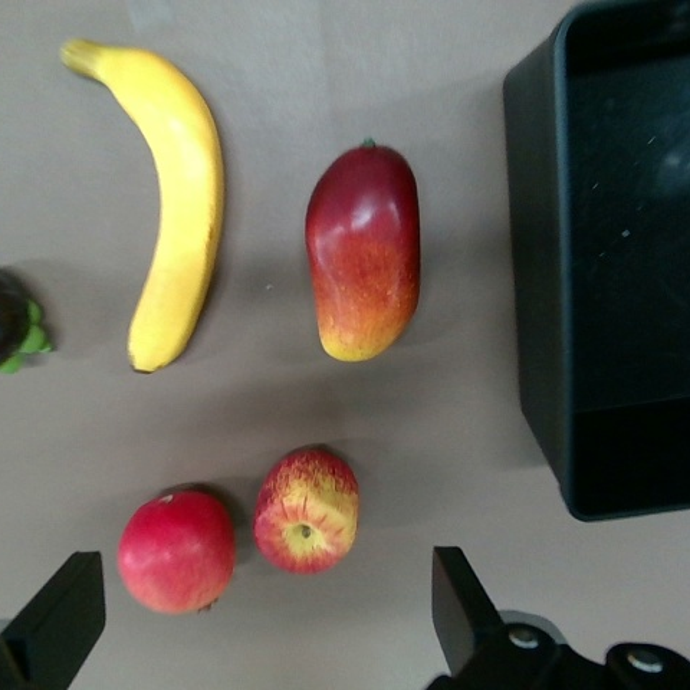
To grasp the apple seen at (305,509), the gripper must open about 2.5 in.
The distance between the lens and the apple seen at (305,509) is 13.1 in.
